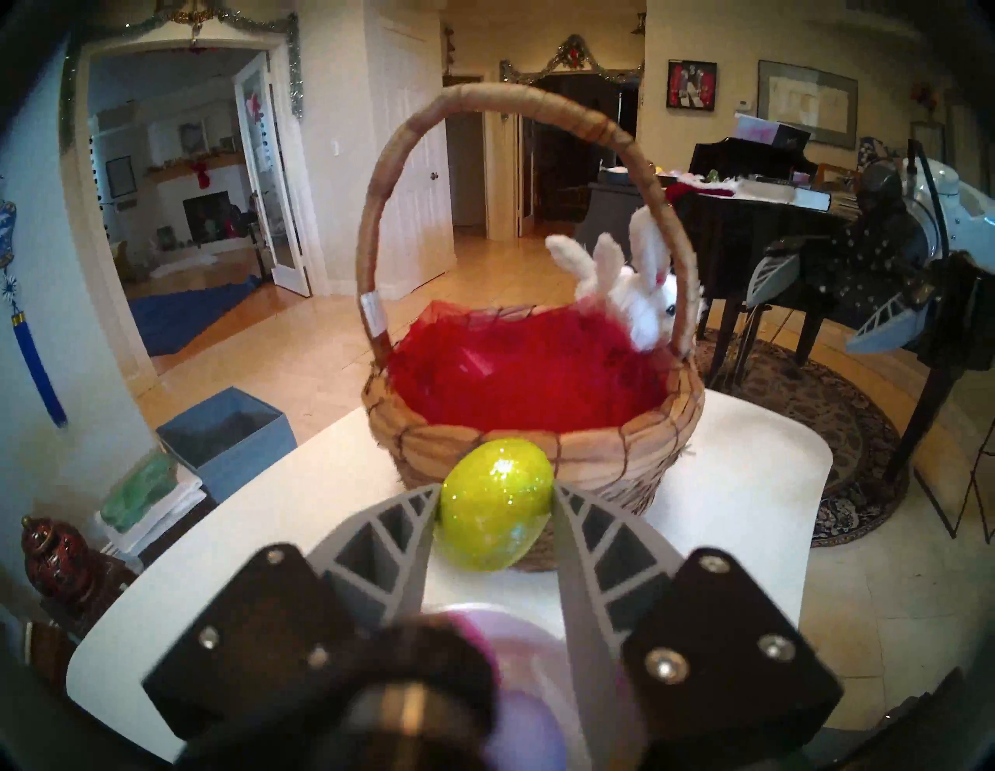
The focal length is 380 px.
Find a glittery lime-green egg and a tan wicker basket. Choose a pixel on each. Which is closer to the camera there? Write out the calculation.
Glittery lime-green egg: pixel (495, 501), depth ≈ 11.2 cm
Tan wicker basket: pixel (620, 464), depth ≈ 19.1 cm
Comparison: 11.2 < 19.1
Answer: glittery lime-green egg
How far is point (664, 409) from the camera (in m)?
0.221
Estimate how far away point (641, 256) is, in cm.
24.0
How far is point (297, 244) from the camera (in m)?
3.090
